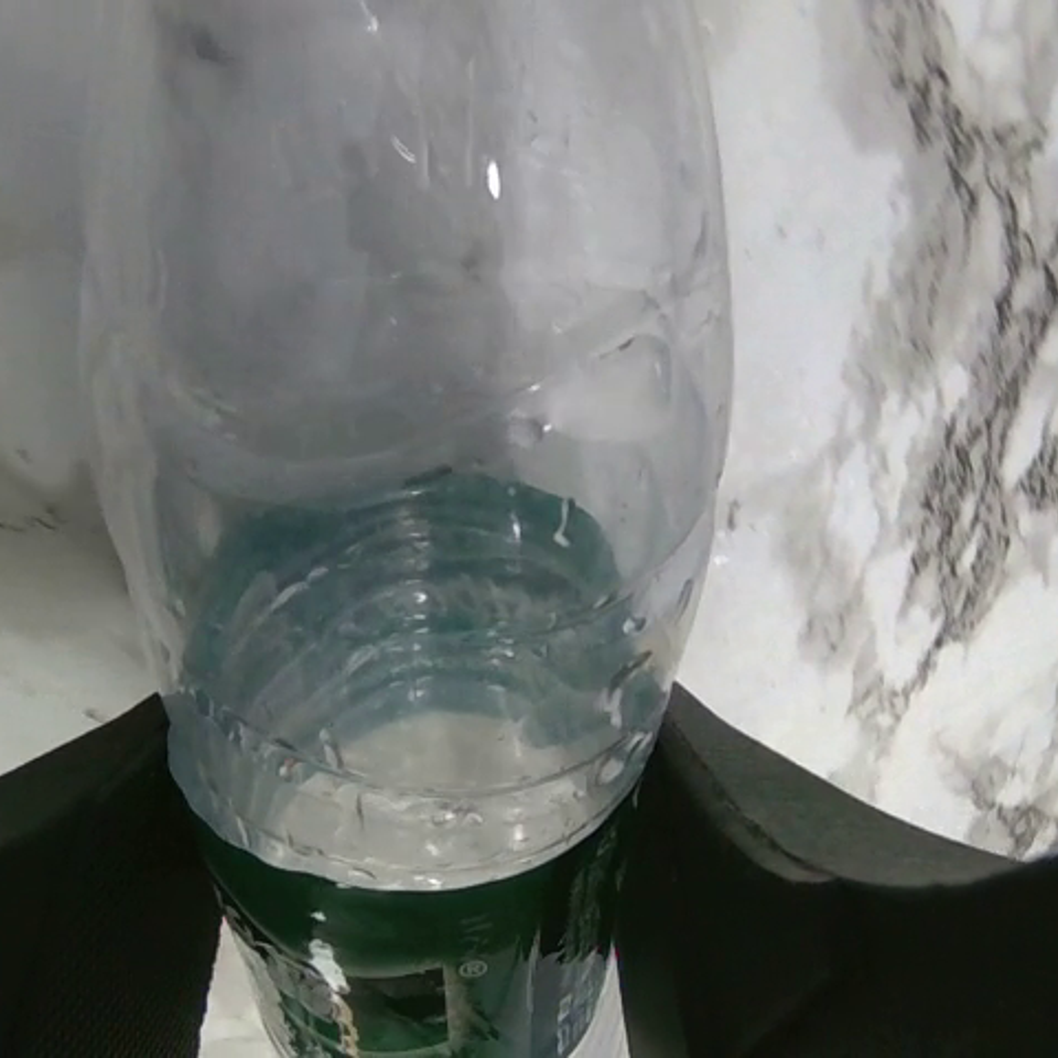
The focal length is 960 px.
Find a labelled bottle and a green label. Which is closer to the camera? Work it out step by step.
Labelled bottle: at (411, 340), depth: about 12.5 cm
Green label: at (400, 975), depth: about 10.2 cm
Compare the depths: 10.2 < 12.5
Closer to the camera: green label
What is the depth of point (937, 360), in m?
0.158
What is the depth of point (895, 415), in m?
0.163
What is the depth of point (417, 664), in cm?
9.9
